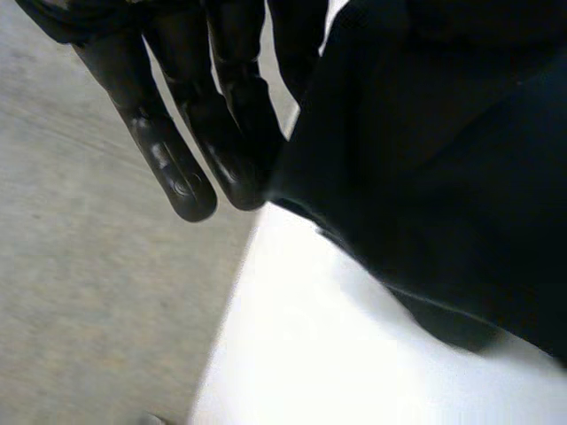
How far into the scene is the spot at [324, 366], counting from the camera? About 29.6 centimetres.
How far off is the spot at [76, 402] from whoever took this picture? About 51.1 centimetres.
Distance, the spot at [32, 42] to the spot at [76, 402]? About 53.8 centimetres.
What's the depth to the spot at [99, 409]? About 52.2 centimetres.
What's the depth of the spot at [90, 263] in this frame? About 52.6 centimetres.
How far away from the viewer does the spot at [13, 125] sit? About 49.6 centimetres.
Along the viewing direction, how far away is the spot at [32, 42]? About 50.9 centimetres.
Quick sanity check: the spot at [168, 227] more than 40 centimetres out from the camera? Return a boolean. True
